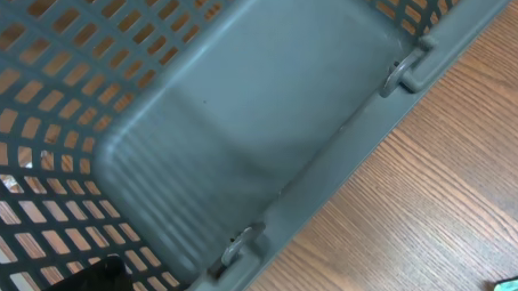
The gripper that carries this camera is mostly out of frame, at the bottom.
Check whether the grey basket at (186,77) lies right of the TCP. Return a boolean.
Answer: false
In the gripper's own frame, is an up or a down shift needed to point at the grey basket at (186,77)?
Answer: down
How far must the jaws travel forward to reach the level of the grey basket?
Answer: approximately 37.0 centimeters
